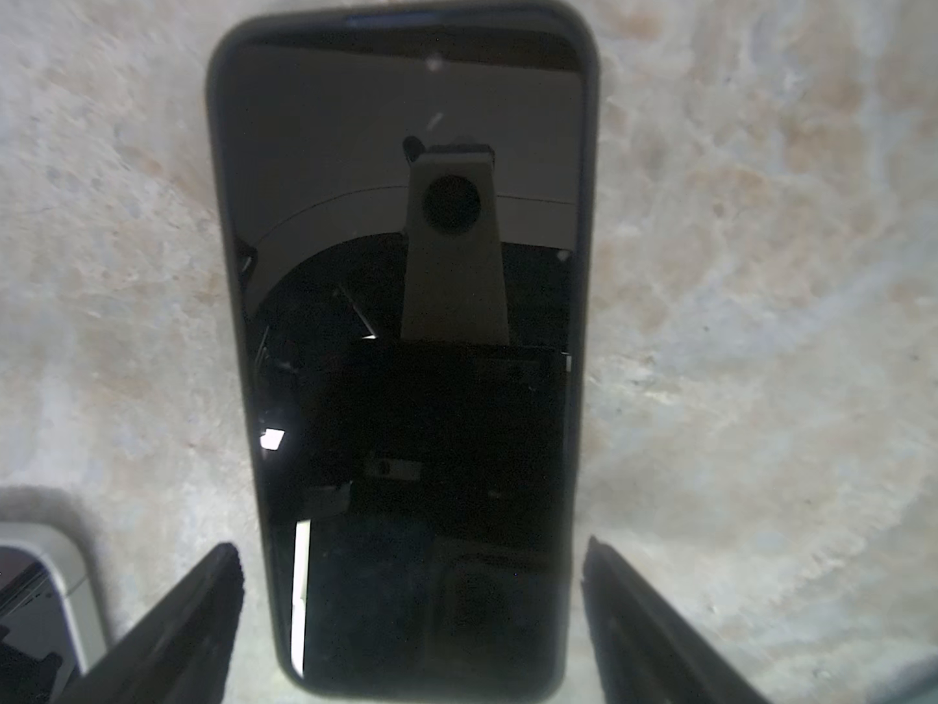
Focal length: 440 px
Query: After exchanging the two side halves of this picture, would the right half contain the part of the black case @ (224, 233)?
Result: yes
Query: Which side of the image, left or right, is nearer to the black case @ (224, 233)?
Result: left
